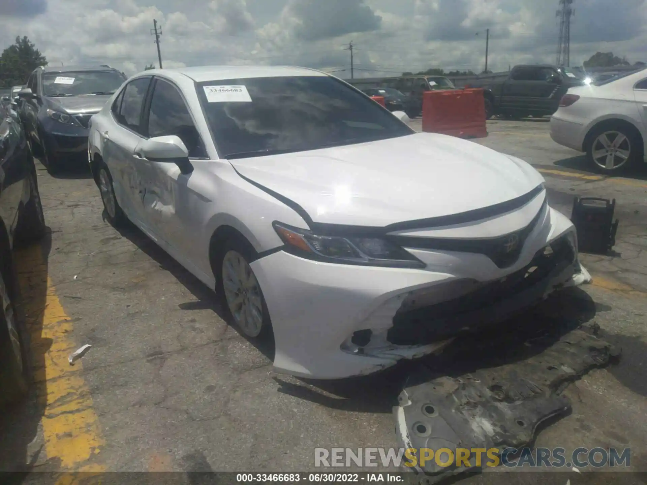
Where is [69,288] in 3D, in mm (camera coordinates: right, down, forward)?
(-1987, 362, 4215)

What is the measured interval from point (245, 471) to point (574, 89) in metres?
7.59

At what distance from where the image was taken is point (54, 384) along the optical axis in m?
2.96

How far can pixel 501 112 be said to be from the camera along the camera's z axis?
54.8 feet

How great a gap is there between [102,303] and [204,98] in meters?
1.66

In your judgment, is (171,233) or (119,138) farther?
(119,138)

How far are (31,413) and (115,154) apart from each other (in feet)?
8.49

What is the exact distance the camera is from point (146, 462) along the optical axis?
2332 mm

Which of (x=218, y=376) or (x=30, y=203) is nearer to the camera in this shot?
(x=218, y=376)

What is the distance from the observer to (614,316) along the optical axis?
336 cm

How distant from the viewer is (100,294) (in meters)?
4.08

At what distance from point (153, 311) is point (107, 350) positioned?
0.53 m

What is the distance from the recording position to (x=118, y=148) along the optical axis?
4.61 metres

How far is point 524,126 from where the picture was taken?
47.4 feet

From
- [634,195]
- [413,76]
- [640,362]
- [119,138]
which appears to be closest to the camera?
[640,362]

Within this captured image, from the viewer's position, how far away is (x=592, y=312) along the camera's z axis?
3.38 metres

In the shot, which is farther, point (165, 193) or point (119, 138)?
point (119, 138)

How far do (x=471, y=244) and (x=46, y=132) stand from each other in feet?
26.1

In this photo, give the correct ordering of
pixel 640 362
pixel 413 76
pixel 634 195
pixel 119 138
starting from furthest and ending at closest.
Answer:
pixel 413 76 > pixel 634 195 > pixel 119 138 > pixel 640 362

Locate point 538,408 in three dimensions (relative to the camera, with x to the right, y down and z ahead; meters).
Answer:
(0.97, 0.75, 2.43)

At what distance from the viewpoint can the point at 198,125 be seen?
3.40m

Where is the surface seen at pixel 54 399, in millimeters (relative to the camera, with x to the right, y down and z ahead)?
(-1407, 821, 2824)

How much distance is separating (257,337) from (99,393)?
0.88 meters
